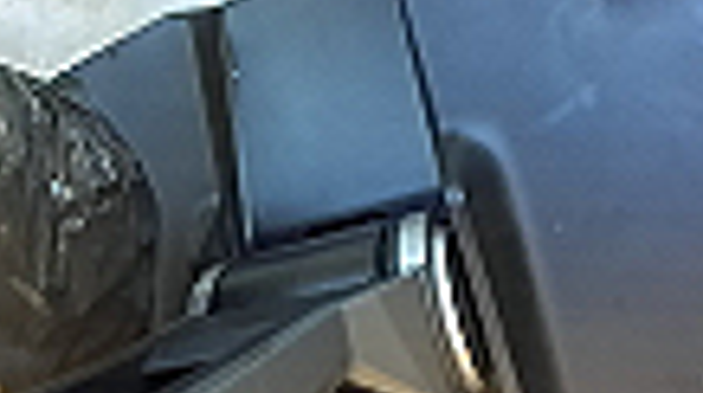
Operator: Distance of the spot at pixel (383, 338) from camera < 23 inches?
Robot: yes
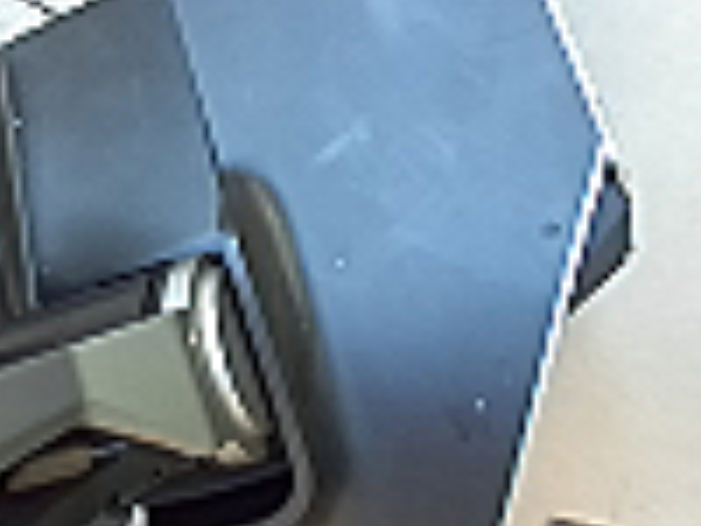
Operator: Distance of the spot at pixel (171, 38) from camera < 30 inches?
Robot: yes
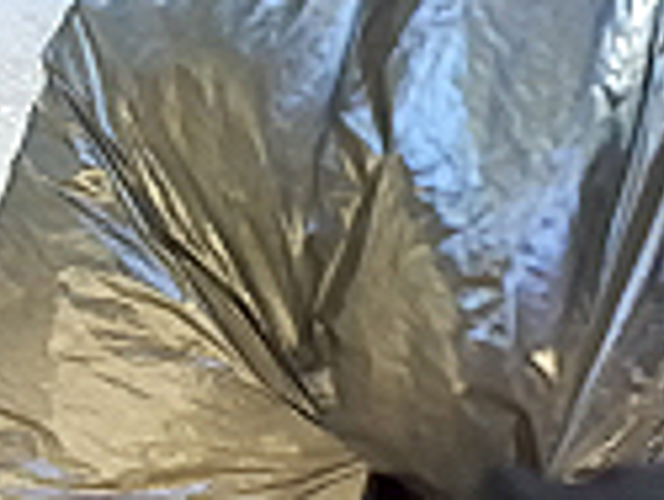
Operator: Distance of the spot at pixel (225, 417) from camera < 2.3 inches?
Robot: no
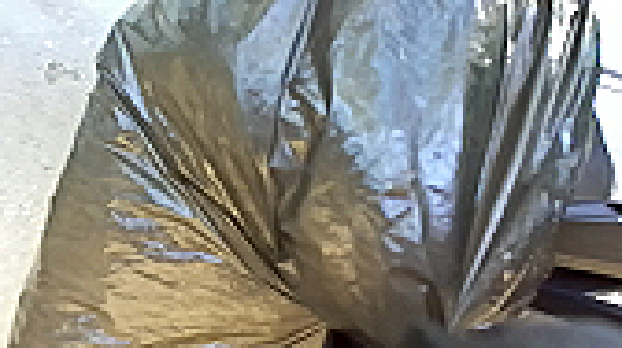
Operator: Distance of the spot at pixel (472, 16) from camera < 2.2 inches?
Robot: no
